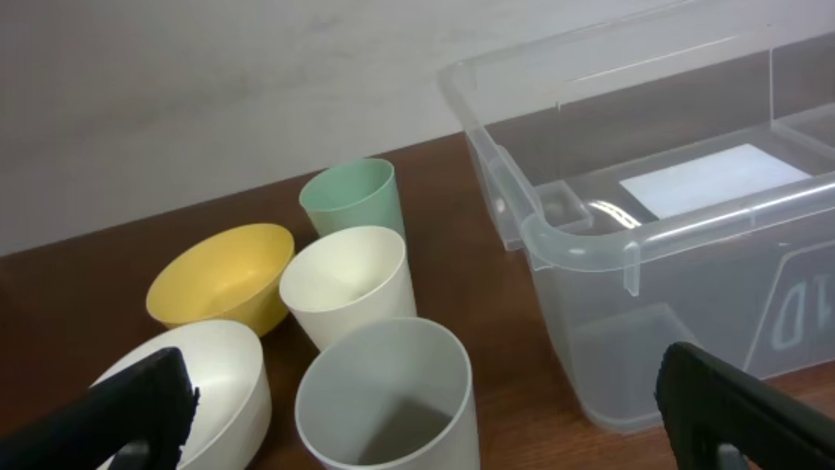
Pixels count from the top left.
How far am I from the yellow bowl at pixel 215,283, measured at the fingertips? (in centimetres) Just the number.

39

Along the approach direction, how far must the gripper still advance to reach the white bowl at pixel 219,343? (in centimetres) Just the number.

18

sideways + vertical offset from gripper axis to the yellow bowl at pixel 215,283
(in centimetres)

left 19, then down 18

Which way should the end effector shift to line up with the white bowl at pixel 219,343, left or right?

left

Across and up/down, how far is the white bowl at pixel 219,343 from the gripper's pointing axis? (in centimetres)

left 14, then down 16

